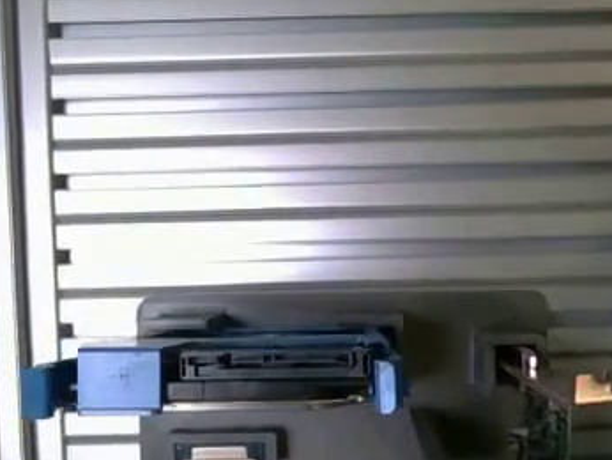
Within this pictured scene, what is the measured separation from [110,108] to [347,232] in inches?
5.66

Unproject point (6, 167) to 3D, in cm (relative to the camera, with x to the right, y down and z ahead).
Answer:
(-16.0, -3.3, 39.5)

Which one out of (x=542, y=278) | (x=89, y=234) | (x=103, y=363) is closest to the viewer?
(x=103, y=363)

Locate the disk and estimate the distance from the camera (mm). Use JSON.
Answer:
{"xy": [260, 372], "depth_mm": 220}

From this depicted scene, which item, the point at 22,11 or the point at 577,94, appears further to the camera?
the point at 22,11

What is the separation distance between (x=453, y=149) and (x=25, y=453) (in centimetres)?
28.7

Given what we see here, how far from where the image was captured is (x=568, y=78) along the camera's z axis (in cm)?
37.1

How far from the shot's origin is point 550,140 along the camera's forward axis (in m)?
0.370

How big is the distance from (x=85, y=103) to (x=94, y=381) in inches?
8.54

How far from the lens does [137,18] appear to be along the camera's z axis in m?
0.395

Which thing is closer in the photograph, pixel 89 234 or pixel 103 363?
pixel 103 363

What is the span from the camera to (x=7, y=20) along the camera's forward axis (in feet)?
1.328

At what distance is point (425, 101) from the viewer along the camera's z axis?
1.238 ft

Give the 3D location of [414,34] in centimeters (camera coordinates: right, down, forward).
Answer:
(5.9, -10.4, 38.0)

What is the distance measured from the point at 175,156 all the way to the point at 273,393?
201 mm

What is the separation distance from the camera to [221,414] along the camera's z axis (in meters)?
0.369

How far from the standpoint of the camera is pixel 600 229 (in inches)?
14.35

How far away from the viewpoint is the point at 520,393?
0.336 metres
